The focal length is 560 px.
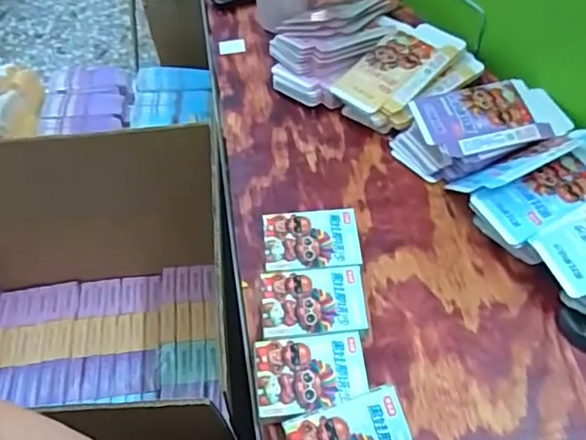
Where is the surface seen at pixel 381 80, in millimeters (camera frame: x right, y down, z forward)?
(101, -158, 637)

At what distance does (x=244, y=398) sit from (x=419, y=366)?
264 millimetres

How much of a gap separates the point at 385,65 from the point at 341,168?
0.444 feet

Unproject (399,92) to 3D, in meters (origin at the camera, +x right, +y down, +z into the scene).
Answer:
(0.119, -0.142, 0.627)

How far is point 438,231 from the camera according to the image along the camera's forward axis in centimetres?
56.9

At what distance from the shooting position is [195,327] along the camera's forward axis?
859mm

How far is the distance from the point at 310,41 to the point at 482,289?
13.70 inches

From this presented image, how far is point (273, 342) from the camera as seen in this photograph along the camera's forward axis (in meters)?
0.482

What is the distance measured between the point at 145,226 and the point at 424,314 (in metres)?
0.461

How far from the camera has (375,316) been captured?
0.519m

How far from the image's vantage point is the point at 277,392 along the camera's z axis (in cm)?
45.7

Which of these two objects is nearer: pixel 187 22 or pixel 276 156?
pixel 276 156

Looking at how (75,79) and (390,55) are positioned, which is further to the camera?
(75,79)

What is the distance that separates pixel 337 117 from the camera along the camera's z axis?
656 millimetres

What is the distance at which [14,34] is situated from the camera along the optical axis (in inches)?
69.23

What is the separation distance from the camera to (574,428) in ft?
1.484

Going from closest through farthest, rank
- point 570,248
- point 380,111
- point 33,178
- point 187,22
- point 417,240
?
1. point 570,248
2. point 417,240
3. point 380,111
4. point 33,178
5. point 187,22

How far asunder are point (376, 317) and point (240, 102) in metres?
0.314

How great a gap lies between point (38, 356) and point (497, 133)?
724 mm

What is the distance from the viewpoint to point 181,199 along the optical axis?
0.763 meters

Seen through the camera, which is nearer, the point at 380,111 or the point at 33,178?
the point at 380,111

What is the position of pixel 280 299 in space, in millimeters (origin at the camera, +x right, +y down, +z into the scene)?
(-11, 72, 504)

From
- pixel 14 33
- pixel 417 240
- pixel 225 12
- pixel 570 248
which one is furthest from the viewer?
pixel 14 33
